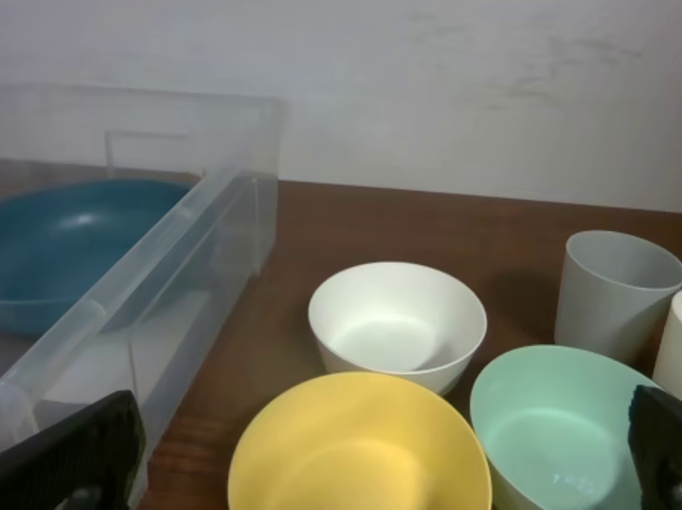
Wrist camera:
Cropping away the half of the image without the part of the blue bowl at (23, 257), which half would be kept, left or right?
left
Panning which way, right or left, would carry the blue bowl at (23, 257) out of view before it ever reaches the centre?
right
